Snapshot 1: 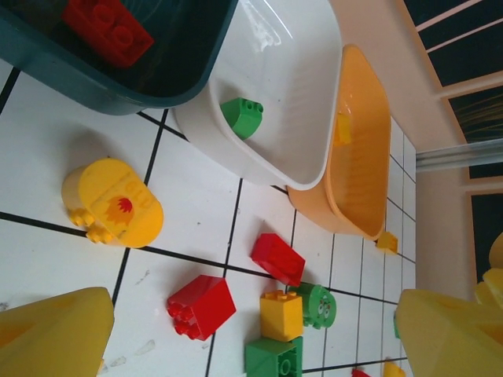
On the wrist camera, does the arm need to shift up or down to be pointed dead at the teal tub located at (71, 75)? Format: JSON {"answer": "up"}
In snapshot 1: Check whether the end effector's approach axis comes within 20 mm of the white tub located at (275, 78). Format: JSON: {"answer": false}
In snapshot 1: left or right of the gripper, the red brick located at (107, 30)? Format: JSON {"answer": "left"}
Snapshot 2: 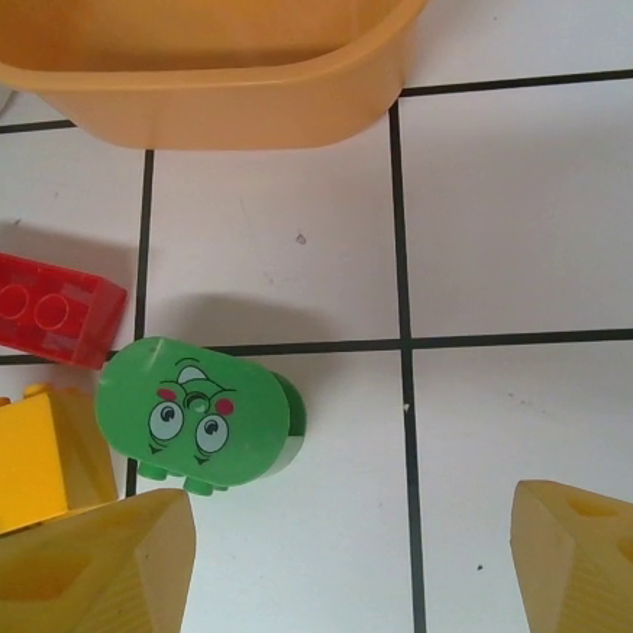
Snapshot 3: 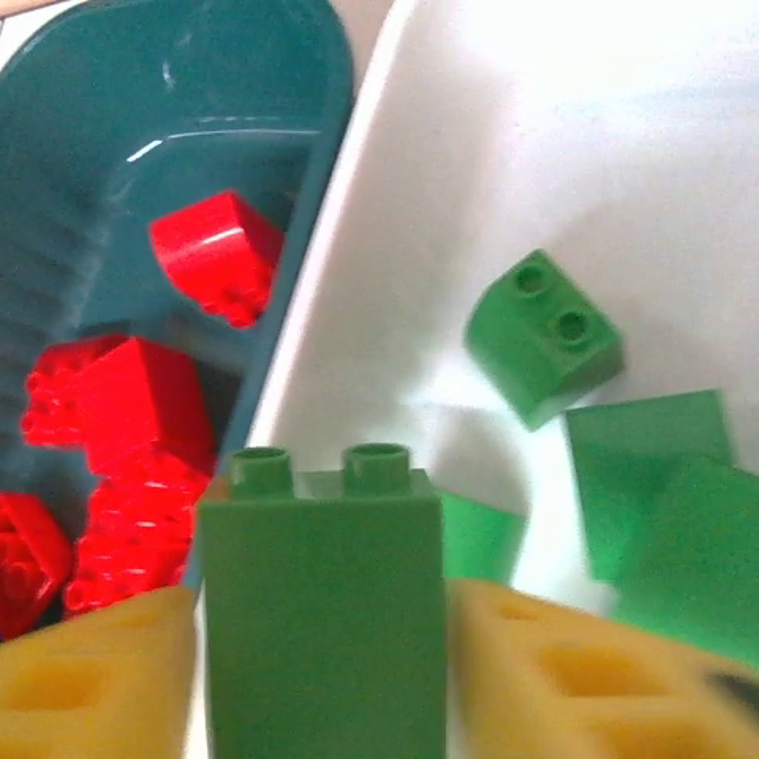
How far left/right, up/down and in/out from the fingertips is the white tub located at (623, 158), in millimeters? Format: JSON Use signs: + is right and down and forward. {"right_mm": 90, "down_mm": -51, "forward_mm": 123}
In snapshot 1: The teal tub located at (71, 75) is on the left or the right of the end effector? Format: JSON {"answer": "left"}
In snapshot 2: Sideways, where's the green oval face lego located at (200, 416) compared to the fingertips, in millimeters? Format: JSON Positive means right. {"right_mm": -44}
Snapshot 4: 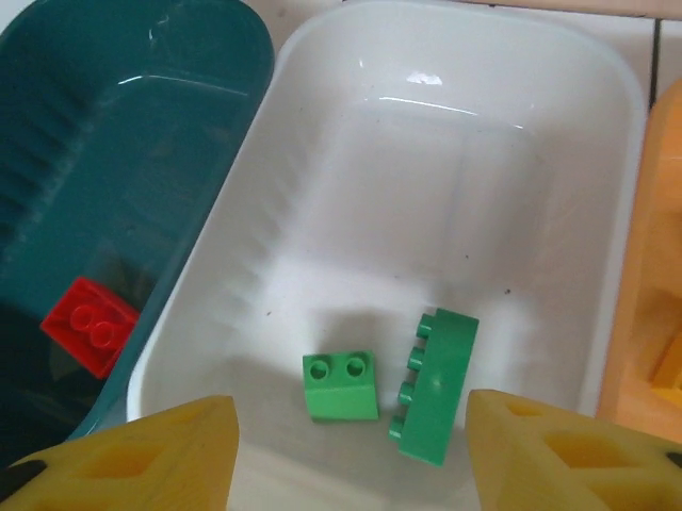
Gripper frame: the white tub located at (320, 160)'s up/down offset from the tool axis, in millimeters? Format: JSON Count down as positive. {"down_mm": -14}
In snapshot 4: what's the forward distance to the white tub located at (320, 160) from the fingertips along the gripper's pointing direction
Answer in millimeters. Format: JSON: {"answer_mm": 181}
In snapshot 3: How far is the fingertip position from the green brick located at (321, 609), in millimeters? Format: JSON {"answer_mm": 18}
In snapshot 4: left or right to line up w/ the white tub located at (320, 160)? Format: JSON {"answer": "left"}
